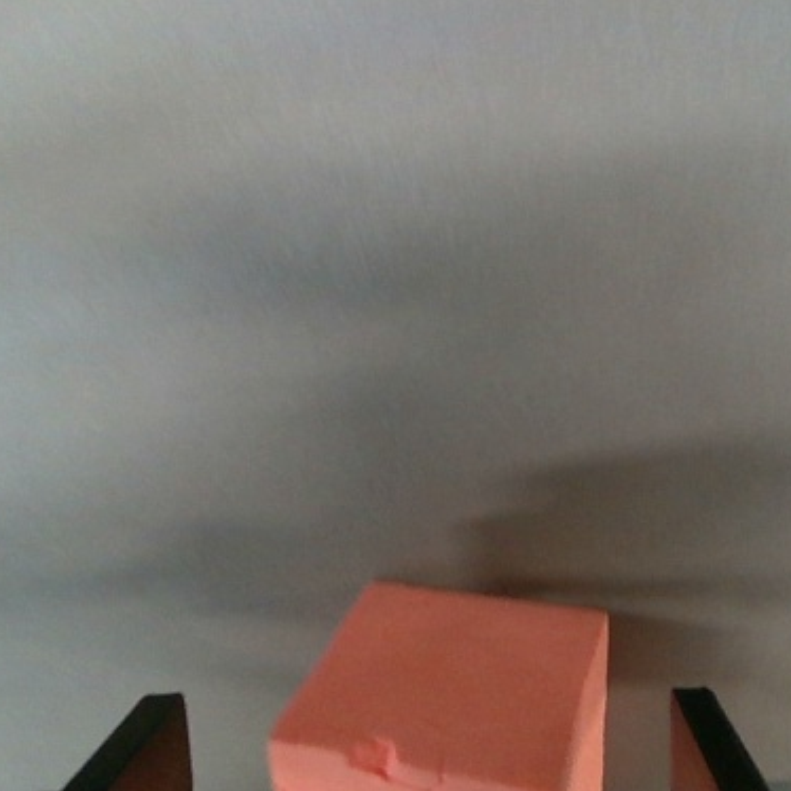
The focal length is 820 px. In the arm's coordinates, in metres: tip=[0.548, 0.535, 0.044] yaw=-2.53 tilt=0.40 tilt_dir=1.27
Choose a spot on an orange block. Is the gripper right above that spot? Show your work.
Orange block: pixel (438, 764)
Spot straight below the gripper: (431, 705)
Offset right in the picture ≈ 0.009 m
Offset up in the picture ≈ 0.006 m, after correcting for the viewing angle (in raw pixels, the point is below the landing spot)
Picture right, in the arm's axes = (cos(yaw), sin(yaw)) = (cos(-2.53), sin(-2.53)) = (-0.819, -0.574)
Picture up, in the arm's axes = (-sin(yaw), cos(yaw)) = (0.574, -0.819)
Move = offset right * picture right + offset up * picture up = 0.009 * (-0.819, -0.574) + 0.006 * (0.574, -0.819) = (-0.004, -0.010) m
New position = tip + move = (0.548, 0.535) + (-0.004, -0.010) = (0.544, 0.525) m
Length of the move = sqrt((-0.004)^2 + (-0.010)^2) = 0.011 m
Lined up (within 0.02 m)? 0.011 < 0.02, so yes
